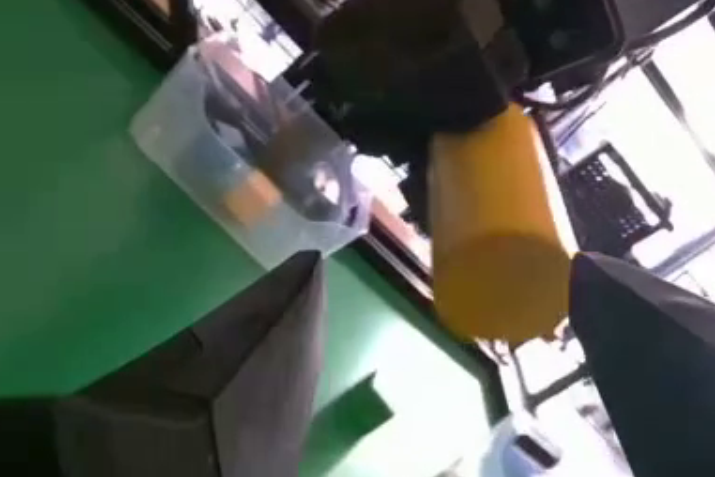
Input: fingertips—the yellow cylinder located at (503, 237) distance? Tell me briefly.
Output: About 16 mm straight-line.
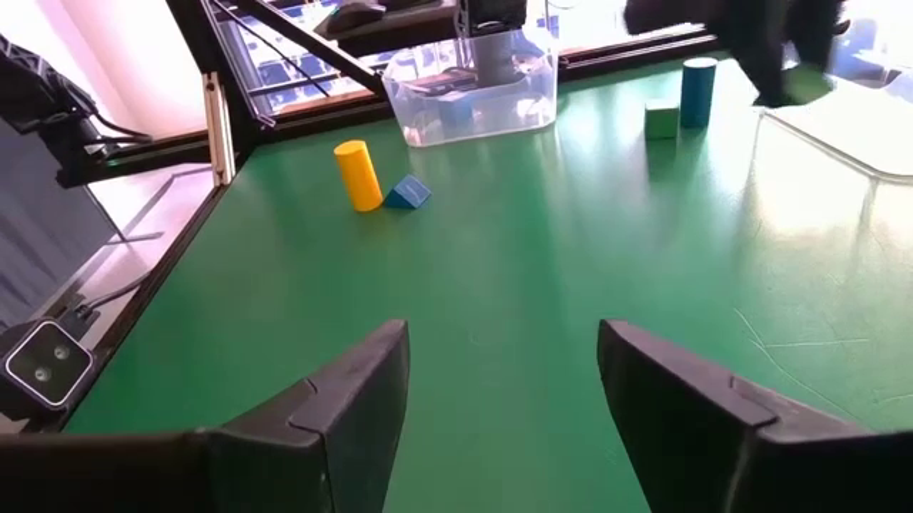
Input: fingertips—the green block located at (661, 111) distance? Tell me briefly.
Output: About 431 mm straight-line.
